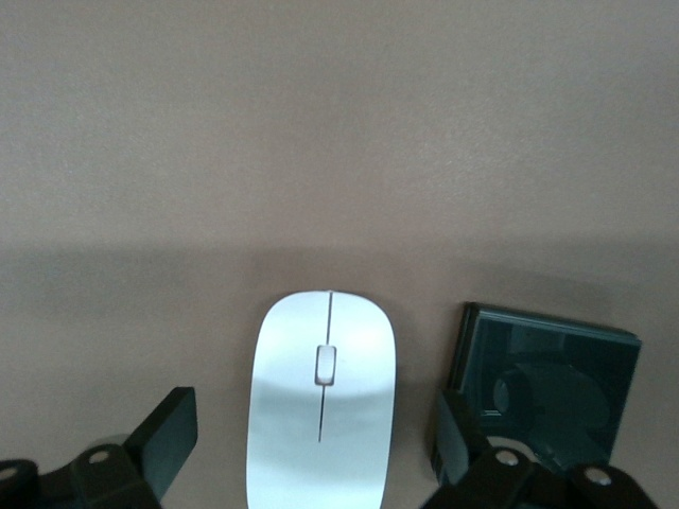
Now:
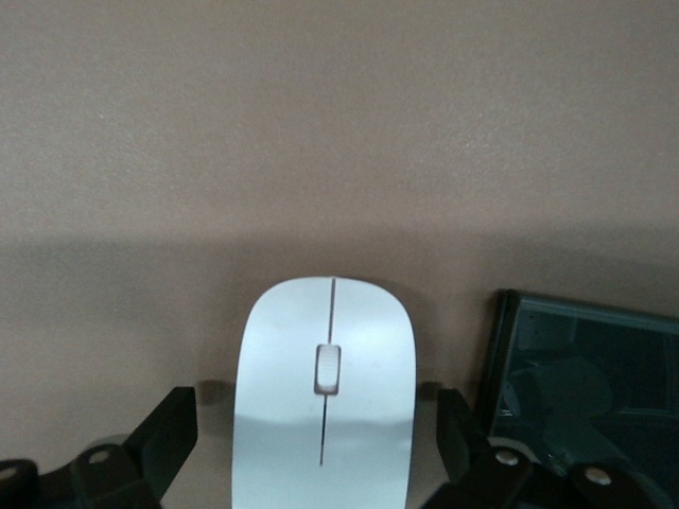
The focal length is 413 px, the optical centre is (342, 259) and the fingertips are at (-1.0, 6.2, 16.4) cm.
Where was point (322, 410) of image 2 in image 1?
[321, 399]
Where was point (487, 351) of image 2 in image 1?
[454, 353]
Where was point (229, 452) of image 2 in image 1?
[245, 428]
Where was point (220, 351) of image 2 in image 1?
[235, 350]
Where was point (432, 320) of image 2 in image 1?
[409, 327]
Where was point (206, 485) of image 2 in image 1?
[221, 460]
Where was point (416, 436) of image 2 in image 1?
[395, 422]
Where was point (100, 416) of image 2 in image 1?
[123, 402]
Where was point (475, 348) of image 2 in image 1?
[444, 350]
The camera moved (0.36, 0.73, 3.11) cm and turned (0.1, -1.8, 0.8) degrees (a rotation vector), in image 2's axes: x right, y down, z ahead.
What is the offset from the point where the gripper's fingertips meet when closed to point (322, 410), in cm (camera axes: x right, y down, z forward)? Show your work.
In image 1: (321, 399)
Lens distortion: small
With the camera's turn undone = (321, 399) rotated by (-0.1, 1.8, -0.8) degrees = (336, 400)
Disparity in x = 336 - 322 = 14 px
Pixels from centre = 336 - 342 = -6 px
Depth = (focal length * move right - pixels from centre * move ahead) / disparity = (413 * 0.36 - (-6) * 3.11) / 14 = (148.68 - (-18.66)) / 14 = 167.34 / 14 = 12.0 cm
Right of the camera = (x - centre x) * depth / focal length = (322 - 342) * 12.0 / 413 = -0.6 cm
Down from the camera = (y - centre y) * depth / focal length = (410 - 259) * 12.0 / 413 = 4.4 cm
From the fingertips = (right, down, depth) - fingertips = (-0.6, 4.4, 12.0) - (-1.0, 6.2, 16.4) = (0.4, -1.8, -4.4) cm
Would the fingertips close on that exact spot? no
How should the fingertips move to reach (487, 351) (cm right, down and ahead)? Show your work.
In image 1: (454, 353)
Lens distortion: small
With the camera's turn undone = (454, 353) rotated by (-0.1, 1.8, -0.8) degrees = (469, 353)
Disparity in x = 469 - 487 = -18 px
Pixels from centre = 469 - 342 = 127 px
Depth = (focal length * move right - pixels from centre * move ahead) / disparity = (413 * 0.36 - 127 * 3.11) / (-18) = (148.68 - 394.97) / (-18) = -246.29 / (-18) = 13.7 cm
Right of the camera = (x - centre x) * depth / focal length = (487 - 342) * 13.7 / 413 = 4.8 cm
Down from the camera = (y - centre y) * depth / focal length = (351 - 259) * 13.7 / 413 = 3.1 cm
From the fingertips = (right, down, depth) - fingertips = (4.8, 3.1, 13.7) - (-1.0, 6.2, 16.4) = (5.8, -3.1, -2.7) cm
Would the fingertips close on that exact spot? no
